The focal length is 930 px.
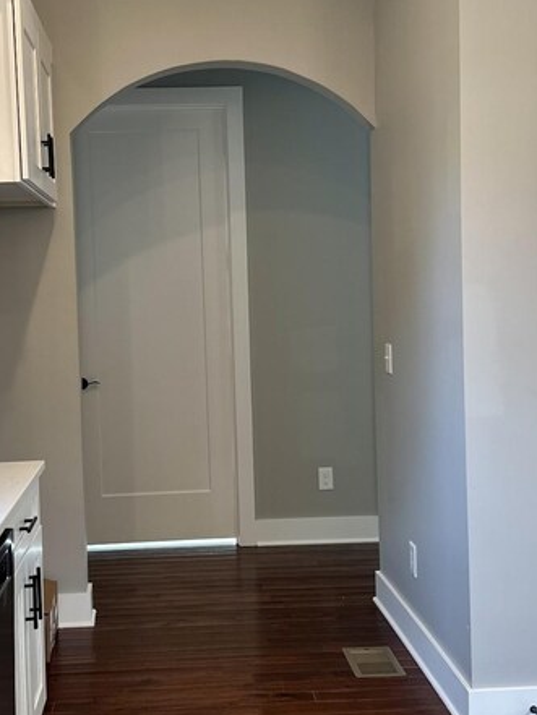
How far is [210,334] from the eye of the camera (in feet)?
16.1

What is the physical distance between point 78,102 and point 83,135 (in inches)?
43.0

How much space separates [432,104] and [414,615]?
183 cm

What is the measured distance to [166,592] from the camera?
13.9ft

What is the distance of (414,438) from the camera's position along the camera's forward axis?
3.41 metres

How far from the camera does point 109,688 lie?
3230 millimetres

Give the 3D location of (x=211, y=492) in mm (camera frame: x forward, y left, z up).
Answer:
(4980, 306, -715)

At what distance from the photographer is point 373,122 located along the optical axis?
148 inches

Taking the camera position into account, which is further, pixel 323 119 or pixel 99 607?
pixel 323 119

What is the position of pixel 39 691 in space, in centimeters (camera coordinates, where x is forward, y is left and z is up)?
(276, 68, -99)

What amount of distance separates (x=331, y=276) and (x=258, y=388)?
0.71 m

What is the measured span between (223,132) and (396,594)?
8.15ft

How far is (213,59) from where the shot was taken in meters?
3.68

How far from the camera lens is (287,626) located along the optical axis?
380 cm

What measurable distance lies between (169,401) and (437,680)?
220cm

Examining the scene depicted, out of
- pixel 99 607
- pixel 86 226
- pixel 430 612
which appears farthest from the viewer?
pixel 86 226

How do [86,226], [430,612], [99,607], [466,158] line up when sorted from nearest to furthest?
[466,158] < [430,612] < [99,607] < [86,226]

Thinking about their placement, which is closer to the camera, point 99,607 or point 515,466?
point 515,466

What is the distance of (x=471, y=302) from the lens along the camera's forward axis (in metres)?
2.82

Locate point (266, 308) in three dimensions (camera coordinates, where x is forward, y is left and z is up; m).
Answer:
(4.93, 0.01, 0.26)

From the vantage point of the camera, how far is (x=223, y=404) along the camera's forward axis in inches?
195

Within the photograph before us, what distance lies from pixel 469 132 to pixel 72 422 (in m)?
1.93
